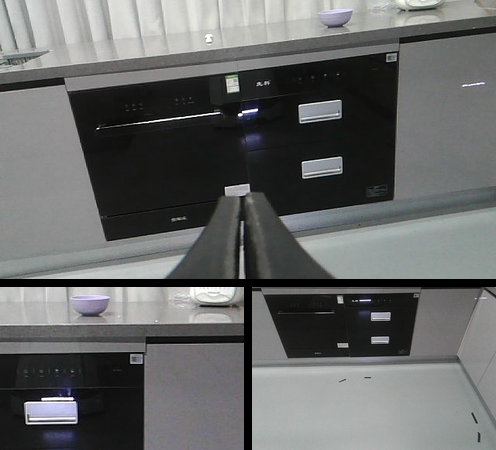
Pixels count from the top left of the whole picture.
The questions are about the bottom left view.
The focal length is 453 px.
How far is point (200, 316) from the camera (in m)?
1.47
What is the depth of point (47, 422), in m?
1.44
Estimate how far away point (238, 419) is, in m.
1.47
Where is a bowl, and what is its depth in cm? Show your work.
Location: (89, 303)
Edge pixels: (71, 305), (107, 305)
Size in the image = 107 - 71 = 36 px
Physical size ~ 11.6 cm
Distance = focal length * physical size / size in the image = 453 * 11.6 / 36 = 146.0 cm
